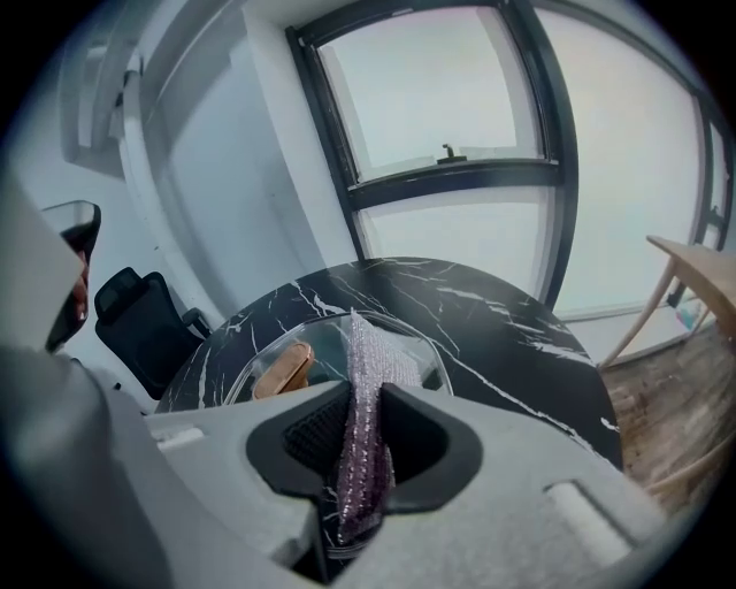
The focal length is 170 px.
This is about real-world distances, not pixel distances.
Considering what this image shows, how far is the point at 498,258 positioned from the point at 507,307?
2.214 feet

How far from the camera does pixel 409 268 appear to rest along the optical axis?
0.393 metres

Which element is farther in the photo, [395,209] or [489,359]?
[395,209]

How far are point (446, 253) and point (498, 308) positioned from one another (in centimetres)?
62.9

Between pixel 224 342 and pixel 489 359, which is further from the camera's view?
pixel 224 342

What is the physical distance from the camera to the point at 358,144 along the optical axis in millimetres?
599

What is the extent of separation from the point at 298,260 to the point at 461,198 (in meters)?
0.692

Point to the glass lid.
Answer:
(327, 339)

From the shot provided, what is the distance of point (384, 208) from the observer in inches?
28.74

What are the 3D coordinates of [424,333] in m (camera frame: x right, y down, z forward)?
(0.074, 0.053, 0.225)

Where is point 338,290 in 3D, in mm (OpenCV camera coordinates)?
(-74, -9, 403)

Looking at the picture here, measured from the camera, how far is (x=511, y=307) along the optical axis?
0.210 metres

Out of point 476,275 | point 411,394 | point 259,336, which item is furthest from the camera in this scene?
point 259,336

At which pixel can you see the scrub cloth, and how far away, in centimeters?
(366, 426), 8.9 centimeters

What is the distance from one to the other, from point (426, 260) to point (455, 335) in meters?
0.243

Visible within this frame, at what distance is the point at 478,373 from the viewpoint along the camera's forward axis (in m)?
0.156

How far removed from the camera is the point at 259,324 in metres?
0.373

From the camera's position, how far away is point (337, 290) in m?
0.404

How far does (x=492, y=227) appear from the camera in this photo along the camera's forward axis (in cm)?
64.0
